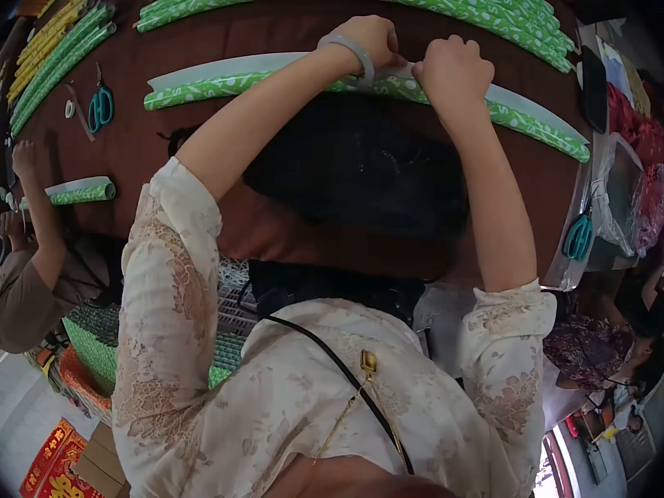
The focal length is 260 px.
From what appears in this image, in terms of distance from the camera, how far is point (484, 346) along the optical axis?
0.219 m

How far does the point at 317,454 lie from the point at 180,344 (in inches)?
5.01

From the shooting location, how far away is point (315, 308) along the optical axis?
1.152 feet

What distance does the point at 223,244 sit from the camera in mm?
371

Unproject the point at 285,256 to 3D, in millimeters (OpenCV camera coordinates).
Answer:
(-67, 11, 364)

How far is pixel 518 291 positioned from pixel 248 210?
352mm

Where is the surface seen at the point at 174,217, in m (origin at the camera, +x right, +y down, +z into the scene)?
(-0.117, -0.024, 0.162)

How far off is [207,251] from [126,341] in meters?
0.098

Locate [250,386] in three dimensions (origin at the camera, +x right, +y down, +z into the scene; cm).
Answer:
(-6.3, 10.7, 17.0)

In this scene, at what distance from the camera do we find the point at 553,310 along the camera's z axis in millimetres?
196

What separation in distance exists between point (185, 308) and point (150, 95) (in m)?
0.327

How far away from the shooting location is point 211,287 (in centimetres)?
19.9

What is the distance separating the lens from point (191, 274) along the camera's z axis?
17.5 cm

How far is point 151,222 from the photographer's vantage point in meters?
0.165

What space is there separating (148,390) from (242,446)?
76 mm

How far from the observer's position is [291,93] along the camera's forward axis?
0.596ft

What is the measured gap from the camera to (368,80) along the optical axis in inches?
8.11
